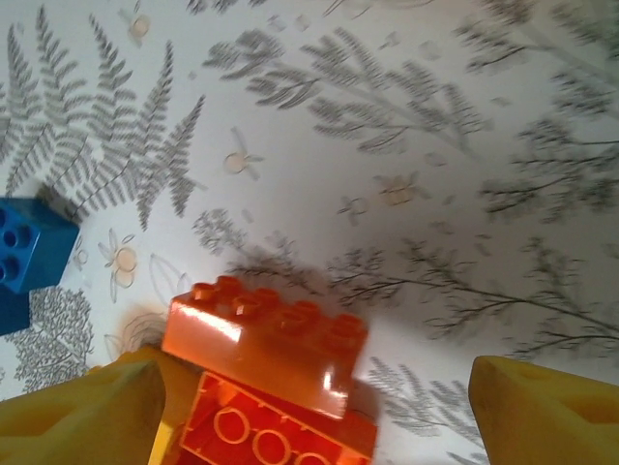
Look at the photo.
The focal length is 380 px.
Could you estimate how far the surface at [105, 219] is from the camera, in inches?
Estimated at 6.6 in.
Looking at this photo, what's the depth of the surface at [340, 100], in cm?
About 13.7 cm.
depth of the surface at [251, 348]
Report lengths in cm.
It's about 11.7 cm away.
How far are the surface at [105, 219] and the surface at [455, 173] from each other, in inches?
The distance is about 5.8 in.
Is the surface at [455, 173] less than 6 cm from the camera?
no
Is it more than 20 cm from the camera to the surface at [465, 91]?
no
